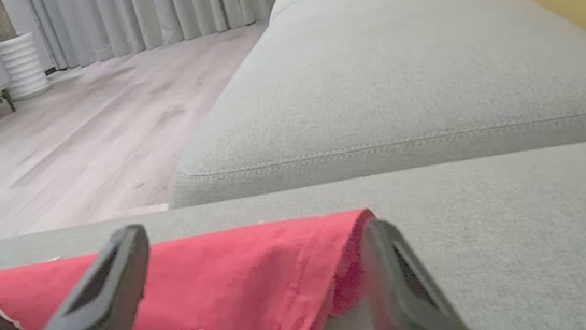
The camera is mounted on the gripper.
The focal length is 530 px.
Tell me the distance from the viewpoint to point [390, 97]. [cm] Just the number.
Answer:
61.9
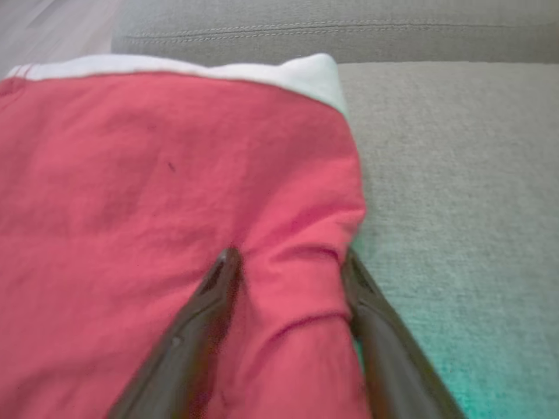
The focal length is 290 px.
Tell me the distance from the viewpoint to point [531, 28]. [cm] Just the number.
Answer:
29.5
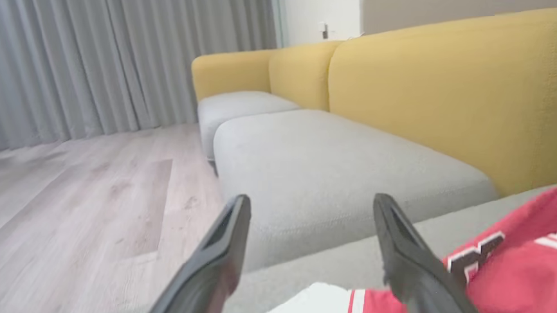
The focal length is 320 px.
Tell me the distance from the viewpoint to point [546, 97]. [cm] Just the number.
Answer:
58.7
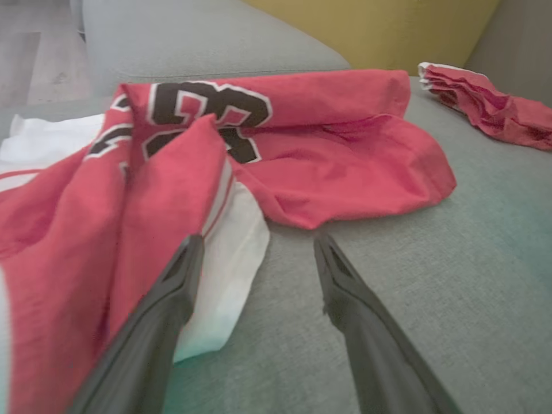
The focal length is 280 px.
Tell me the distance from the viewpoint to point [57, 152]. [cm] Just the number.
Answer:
20.1
